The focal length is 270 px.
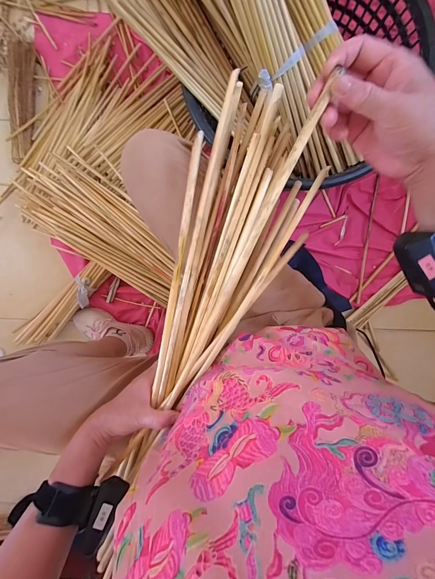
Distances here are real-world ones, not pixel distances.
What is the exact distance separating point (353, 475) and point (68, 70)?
1.068 m

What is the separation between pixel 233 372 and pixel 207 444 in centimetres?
7.1

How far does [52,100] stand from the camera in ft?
2.504

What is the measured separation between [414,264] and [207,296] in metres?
0.219

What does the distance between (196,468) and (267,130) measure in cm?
33.3

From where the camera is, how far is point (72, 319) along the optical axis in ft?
2.679

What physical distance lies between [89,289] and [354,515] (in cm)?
75.9

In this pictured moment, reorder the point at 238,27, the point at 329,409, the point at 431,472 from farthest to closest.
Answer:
the point at 238,27
the point at 329,409
the point at 431,472

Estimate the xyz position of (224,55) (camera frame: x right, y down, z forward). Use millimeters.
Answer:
(15, -487, 531)

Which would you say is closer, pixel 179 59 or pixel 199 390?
pixel 199 390

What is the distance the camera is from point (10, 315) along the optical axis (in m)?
0.907

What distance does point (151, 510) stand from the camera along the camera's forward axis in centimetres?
21.8

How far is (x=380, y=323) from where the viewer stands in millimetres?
775

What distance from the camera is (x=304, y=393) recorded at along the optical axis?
0.215 m

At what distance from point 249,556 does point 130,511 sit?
0.124 metres

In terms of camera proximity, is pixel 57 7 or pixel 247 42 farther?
pixel 57 7

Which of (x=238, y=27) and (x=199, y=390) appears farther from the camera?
(x=238, y=27)

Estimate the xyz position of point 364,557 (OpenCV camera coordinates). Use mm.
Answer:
(70, 127, 132)

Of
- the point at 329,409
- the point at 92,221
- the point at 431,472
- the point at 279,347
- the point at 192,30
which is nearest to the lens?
the point at 431,472

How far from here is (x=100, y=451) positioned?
0.355 meters

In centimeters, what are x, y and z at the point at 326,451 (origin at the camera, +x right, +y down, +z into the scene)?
(7.2, 10.6, 18.1)

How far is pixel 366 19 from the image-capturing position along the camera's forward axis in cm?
57.0

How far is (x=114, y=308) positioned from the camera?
81.5 centimetres
